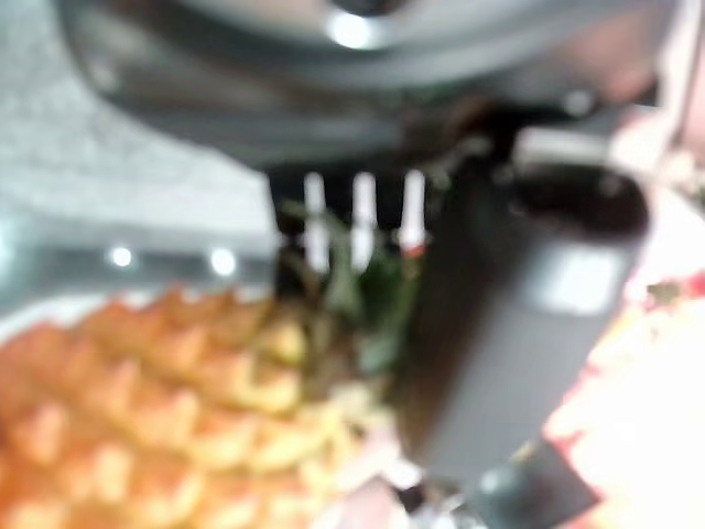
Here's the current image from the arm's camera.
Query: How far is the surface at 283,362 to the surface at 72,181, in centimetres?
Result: 52.2 centimetres
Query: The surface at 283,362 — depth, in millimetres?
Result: 98 millimetres
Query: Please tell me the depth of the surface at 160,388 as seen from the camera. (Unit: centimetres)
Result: 9.0 centimetres
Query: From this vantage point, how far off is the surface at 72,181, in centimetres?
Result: 43.8 centimetres
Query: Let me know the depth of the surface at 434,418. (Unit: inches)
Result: 3.1 inches
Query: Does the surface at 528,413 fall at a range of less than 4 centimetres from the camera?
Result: no
